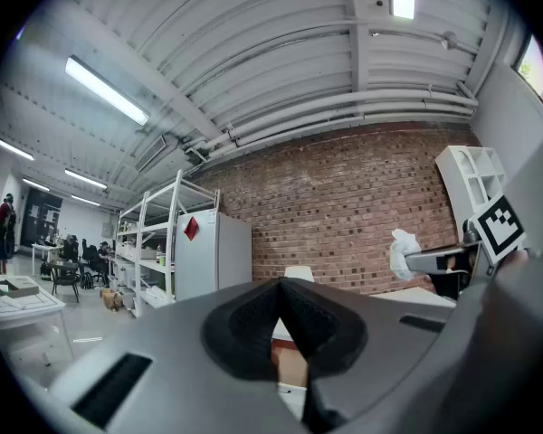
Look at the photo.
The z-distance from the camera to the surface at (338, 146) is 1.34 m.
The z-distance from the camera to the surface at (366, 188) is 1.15 m.
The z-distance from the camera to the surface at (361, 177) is 1.19 m.
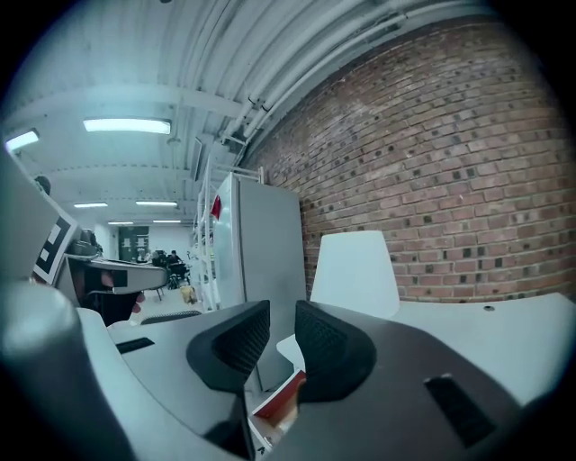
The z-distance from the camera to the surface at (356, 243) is 0.26 m.
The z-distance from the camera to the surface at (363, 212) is 0.74 m.
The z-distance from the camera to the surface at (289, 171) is 1.24 m.
